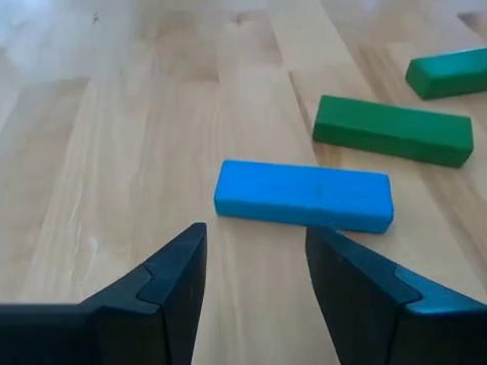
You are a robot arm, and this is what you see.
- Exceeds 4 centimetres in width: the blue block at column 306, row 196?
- No
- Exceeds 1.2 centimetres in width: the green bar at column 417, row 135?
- Yes
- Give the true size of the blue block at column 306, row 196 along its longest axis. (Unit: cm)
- 7.5 centimetres
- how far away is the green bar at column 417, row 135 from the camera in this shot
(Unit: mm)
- 161 millimetres
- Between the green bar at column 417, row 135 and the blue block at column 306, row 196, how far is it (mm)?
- 68 millimetres
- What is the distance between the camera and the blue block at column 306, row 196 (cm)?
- 14.3 centimetres
